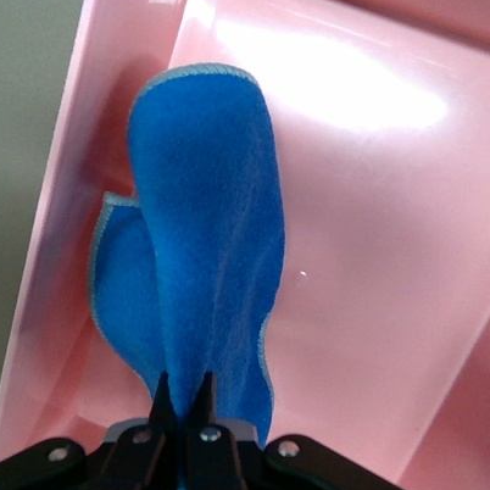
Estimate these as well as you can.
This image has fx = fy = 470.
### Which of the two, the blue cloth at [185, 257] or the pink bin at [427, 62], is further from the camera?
The pink bin sits farther back.

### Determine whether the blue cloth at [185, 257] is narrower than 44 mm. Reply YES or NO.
NO

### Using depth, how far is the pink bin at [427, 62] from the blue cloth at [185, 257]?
0.180 m

